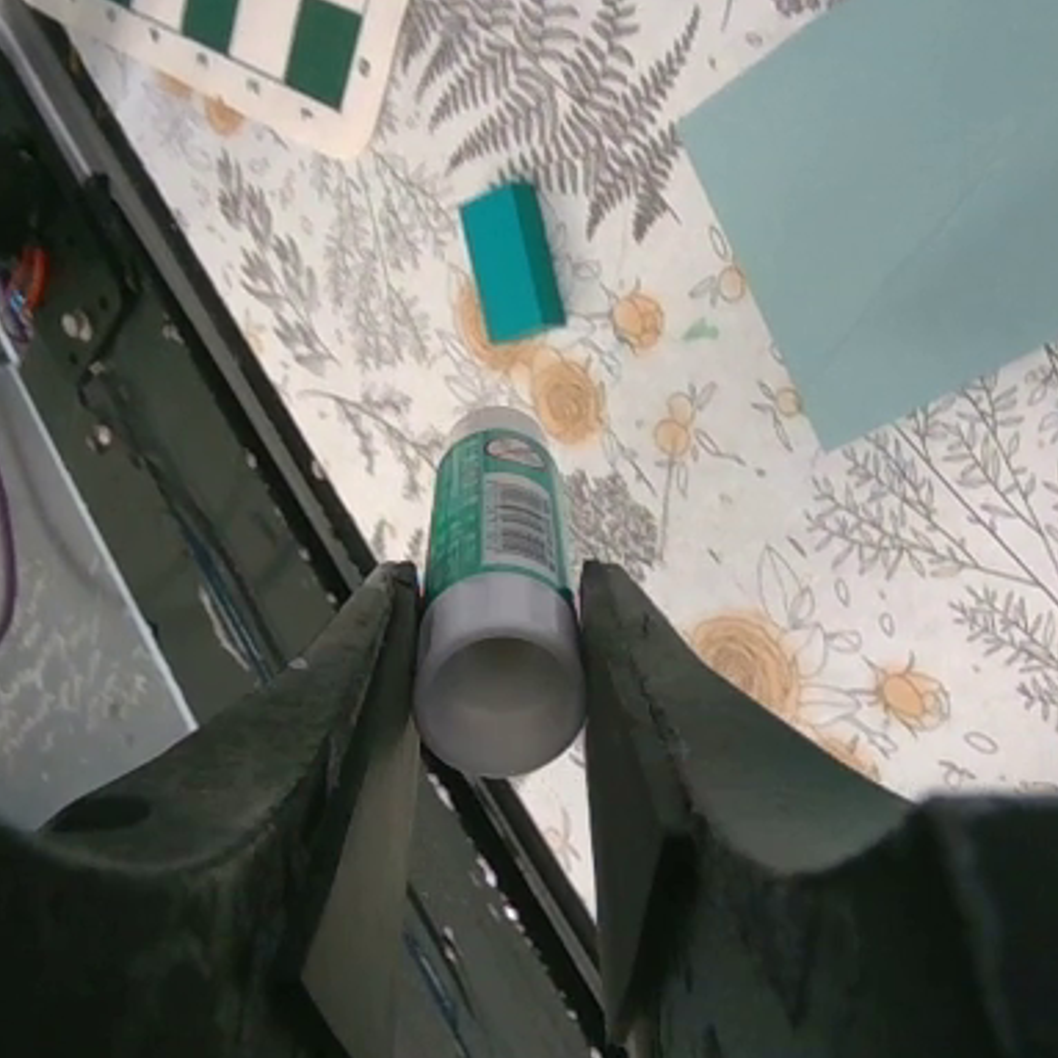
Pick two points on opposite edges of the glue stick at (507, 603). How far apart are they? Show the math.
Actual size ≈ 1.7 cm
Opposite edges: (424, 603), (575, 603)
Size in pixels = 575 - 424 = 151 px
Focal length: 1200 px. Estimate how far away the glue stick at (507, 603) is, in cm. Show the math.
Distance = focal length × actual size / size in pixels = 1200 × 1.7 / 151 = 13.5 cm
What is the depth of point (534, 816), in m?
0.431
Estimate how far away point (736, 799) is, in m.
0.075
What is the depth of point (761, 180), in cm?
34.8
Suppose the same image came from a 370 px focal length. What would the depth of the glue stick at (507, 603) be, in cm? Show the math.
Distance = focal length × actual size / size in pixels = 370 × 1.7 / 151 = 4.2 cm
